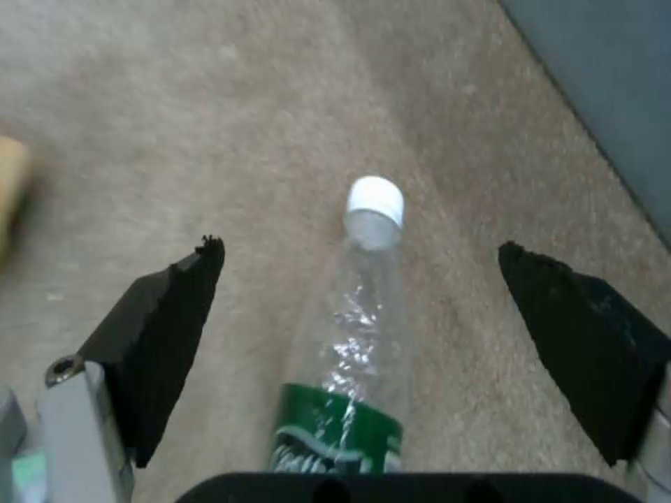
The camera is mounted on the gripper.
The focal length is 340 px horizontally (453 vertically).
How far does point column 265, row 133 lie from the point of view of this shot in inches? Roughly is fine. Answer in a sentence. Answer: The estimated depth of point column 265, row 133 from the camera is 9 inches.
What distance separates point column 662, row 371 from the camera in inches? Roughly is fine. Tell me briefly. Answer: Point column 662, row 371 sits 3 inches from the camera.
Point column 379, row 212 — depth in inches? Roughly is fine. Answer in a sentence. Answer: Point column 379, row 212 lies at roughly 8 inches from the camera.
